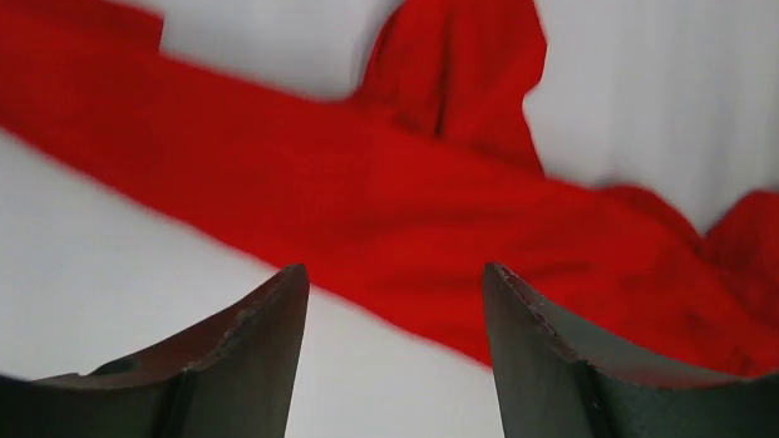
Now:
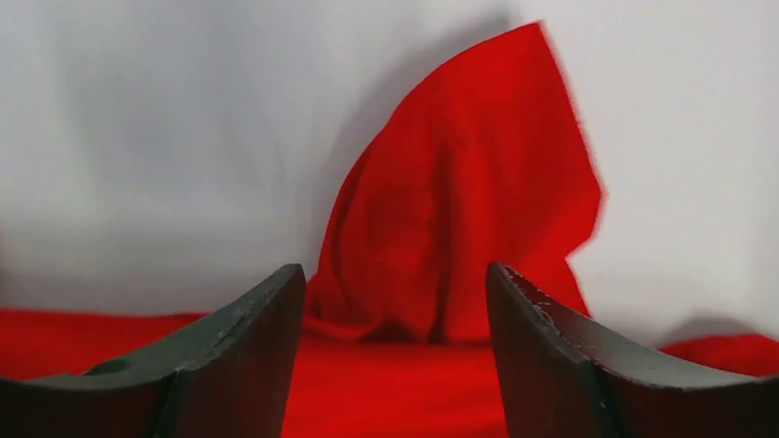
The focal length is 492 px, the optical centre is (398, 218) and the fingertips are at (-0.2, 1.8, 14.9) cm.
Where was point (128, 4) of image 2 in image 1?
out of view
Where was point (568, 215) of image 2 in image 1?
[524, 64]
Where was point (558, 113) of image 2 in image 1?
out of view
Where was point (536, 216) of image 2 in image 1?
[503, 62]
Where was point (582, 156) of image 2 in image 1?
[535, 23]
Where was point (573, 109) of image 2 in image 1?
out of view
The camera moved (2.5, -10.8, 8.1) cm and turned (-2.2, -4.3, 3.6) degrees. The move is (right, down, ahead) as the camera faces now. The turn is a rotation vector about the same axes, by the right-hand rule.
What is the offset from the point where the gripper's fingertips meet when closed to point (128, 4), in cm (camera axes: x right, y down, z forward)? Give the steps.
Same point in image 1: out of view, so can't triangulate
Depth by eye ≈ 14.0 cm
Right of the camera ≈ -7.8 cm
Down from the camera ≈ -6.2 cm
Offset = (right, down, depth) − fingertips = (-7.8, -6.2, 14.0) − (-0.2, 1.8, 14.9) = (-7.6, -8.0, -0.9) cm
Between the fingers? no
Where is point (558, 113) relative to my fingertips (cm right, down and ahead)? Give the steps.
Same point in image 1: out of view, so can't triangulate
Depth by eye ≈ 17.9 cm
Right of the camera = (x − centre x) × depth ÷ focal length = (558 − 398) × 17.9 ÷ 492 = 5.8 cm
Down from the camera = (y − centre y) × depth ÷ focal length = (113 − 218) × 17.9 ÷ 492 = -3.8 cm
Offset = (right, down, depth) − fingertips = (5.8, -3.8, 17.9) − (-0.2, 1.8, 14.9) = (6.0, -5.6, 3.0) cm
Between the fingers? no
